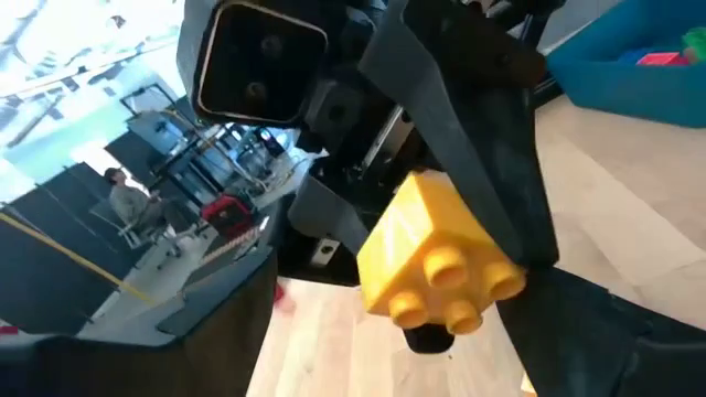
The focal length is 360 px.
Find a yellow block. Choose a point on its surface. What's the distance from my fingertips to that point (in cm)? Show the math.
Where the fingertips would meet: at (388, 264), depth ≈ 11.0 cm
Yellow block: at (437, 271), depth ≈ 7.3 cm
Forward = object depth - fingertip depth = 7.3 - 11.0 = -3.7 cm
Right of the fingertips ≈ 0.6 cm
Down from the fingertips ≈ -0.5 cm
Total distance = √(forward² + right² + down²) = √((-3.7)² + 0.6² + (-0.5)²) = 3.8 cm
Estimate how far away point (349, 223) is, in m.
0.129
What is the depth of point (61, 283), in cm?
404.9
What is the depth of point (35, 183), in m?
3.845
